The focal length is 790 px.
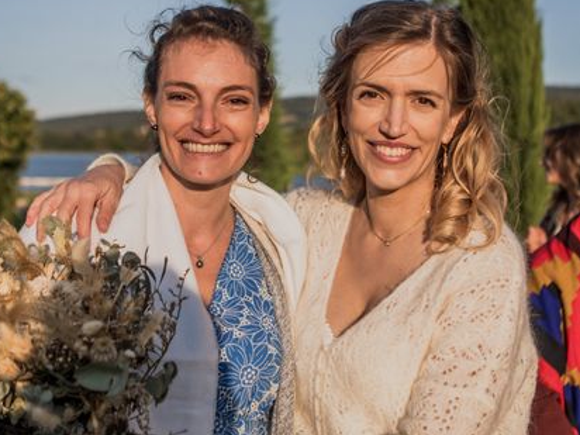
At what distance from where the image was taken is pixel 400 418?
221 centimetres

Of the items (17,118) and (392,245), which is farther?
(17,118)

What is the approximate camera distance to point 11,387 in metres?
1.61

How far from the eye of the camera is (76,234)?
245 cm

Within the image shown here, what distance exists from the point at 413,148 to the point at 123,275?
45.0 inches

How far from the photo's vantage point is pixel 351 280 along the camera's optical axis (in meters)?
2.67

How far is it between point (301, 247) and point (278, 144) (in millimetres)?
18277

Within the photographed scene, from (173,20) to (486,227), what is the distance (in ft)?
4.15

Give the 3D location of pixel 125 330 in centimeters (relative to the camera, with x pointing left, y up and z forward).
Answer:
(34, -23, 163)

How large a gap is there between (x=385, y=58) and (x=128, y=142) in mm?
20191

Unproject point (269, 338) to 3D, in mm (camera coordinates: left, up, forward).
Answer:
(68, -407, 2669)

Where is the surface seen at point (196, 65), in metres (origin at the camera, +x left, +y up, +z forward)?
(0.31, 0.50, 2.57)

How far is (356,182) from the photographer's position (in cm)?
295

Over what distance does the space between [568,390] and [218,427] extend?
145 cm

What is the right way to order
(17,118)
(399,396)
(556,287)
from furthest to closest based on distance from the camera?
(17,118) > (556,287) > (399,396)

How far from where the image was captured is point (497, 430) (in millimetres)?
2307

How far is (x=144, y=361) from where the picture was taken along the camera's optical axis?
1.69 meters

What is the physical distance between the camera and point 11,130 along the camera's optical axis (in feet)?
55.0

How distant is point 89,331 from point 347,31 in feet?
4.97

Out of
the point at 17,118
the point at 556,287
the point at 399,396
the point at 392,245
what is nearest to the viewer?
the point at 399,396

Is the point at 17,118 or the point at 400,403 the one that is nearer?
the point at 400,403

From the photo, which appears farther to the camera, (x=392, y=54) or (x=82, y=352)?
(x=392, y=54)

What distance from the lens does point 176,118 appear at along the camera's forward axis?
260 cm
